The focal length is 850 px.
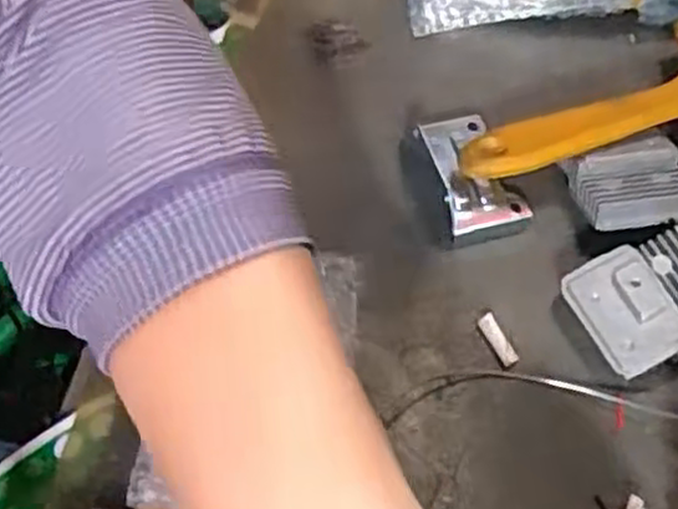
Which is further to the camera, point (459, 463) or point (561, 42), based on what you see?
point (561, 42)

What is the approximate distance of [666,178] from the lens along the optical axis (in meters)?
0.348

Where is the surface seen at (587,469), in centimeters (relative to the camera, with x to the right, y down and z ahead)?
(8.9, 7.7, 29.8)

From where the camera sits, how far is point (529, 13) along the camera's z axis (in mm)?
408

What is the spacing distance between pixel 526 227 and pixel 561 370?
6.4 centimetres

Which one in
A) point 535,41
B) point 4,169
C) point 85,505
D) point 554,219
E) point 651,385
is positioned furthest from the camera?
point 535,41

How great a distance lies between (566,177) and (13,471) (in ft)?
0.802

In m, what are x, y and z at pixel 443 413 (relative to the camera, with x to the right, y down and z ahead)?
(0.038, 0.058, 0.307)

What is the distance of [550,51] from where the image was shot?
16.17 inches

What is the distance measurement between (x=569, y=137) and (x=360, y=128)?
3.64 inches

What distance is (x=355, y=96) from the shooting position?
1.277 ft

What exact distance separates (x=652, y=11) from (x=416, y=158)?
14.9cm

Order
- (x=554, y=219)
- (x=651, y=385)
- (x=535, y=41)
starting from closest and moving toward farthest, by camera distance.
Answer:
(x=651, y=385) < (x=554, y=219) < (x=535, y=41)

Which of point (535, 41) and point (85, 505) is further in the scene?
point (535, 41)

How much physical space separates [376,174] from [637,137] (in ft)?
0.365

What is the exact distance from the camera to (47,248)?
22.5 cm

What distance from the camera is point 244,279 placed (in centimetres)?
21.2

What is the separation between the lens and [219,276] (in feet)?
0.691

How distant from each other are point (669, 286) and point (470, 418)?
3.66 inches

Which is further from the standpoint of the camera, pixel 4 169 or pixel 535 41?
pixel 535 41

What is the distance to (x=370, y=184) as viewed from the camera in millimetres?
362

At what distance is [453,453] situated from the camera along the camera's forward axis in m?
0.300

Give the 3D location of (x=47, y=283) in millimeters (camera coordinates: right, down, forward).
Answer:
(-78, 8, 231)
